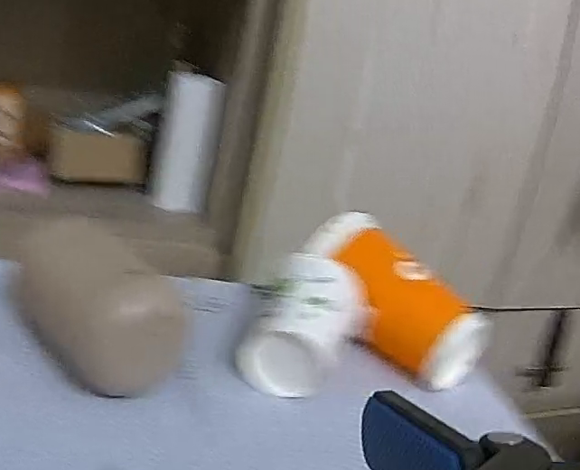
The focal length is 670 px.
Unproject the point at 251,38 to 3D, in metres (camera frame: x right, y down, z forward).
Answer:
(-0.040, -0.230, 0.766)

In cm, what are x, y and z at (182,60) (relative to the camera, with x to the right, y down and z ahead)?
(-15.5, -26.3, 98.3)

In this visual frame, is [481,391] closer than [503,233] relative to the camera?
Yes

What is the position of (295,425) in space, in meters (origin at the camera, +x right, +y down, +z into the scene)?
(0.006, 0.114, 0.396)

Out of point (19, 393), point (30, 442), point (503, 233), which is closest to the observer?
point (30, 442)

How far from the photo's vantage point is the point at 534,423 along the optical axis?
1155mm

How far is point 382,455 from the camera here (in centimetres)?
13.6

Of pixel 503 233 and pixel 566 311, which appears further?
pixel 566 311

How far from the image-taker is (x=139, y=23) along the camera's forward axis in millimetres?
974

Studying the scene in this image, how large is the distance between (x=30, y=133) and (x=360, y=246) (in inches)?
24.40

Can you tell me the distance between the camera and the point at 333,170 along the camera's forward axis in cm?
79.3

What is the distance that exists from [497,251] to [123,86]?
611 mm

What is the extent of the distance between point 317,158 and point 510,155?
11.12 inches

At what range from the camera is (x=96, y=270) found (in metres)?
0.362

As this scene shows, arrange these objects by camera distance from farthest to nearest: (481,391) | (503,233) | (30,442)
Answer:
(503,233)
(481,391)
(30,442)

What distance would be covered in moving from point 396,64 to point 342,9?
0.308ft

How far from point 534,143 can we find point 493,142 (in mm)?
72

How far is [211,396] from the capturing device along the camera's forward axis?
0.401 meters

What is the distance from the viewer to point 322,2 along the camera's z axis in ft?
2.318

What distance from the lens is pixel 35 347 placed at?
1.295 ft

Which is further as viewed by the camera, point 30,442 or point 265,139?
point 265,139

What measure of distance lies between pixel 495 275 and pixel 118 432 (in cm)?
71.8

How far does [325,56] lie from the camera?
0.732 m
